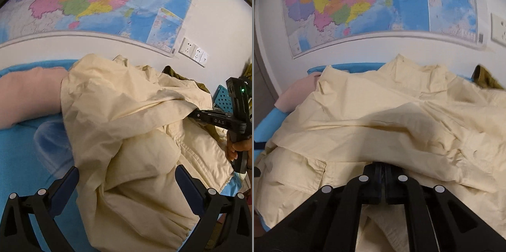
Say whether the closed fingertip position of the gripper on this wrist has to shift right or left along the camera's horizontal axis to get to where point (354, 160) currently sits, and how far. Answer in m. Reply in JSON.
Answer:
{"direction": "left", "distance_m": 0.033}

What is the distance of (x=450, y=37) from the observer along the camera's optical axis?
0.215 m

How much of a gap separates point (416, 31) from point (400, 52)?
0.091 m

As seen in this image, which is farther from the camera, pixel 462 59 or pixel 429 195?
pixel 462 59

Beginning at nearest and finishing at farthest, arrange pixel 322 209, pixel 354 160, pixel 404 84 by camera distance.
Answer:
pixel 322 209
pixel 354 160
pixel 404 84

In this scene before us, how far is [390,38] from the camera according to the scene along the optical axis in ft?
0.980

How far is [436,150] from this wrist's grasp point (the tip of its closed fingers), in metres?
0.074

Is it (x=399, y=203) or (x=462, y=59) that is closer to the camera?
(x=399, y=203)

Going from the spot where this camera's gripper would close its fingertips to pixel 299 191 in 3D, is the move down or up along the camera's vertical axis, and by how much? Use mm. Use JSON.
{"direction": "down", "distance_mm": 52}

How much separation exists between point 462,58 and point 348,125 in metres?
0.347

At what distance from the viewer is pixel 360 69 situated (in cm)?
42.1

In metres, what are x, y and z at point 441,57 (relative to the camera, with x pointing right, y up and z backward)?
(0.179, 0.200, -0.271)

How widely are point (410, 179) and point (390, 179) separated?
0.59 inches

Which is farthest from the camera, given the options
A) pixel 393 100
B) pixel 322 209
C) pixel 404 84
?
pixel 404 84

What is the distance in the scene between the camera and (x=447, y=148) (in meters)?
0.141

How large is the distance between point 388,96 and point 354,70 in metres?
0.288

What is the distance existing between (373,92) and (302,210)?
0.731 feet

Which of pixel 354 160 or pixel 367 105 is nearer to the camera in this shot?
pixel 354 160

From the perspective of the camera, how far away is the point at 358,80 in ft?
0.794

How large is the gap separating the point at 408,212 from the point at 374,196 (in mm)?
25

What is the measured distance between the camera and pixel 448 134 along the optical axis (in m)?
0.149

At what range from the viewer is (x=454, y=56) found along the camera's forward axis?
25.0cm

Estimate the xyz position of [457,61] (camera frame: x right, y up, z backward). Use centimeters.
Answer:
(22.2, 18.7, -25.4)

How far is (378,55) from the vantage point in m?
0.361

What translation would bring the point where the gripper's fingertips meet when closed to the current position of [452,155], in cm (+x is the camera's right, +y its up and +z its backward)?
(9.6, -0.2, -0.6)

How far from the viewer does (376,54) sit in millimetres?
361

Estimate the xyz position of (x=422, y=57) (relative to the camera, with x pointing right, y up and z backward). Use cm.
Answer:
(12.8, 20.7, -30.1)
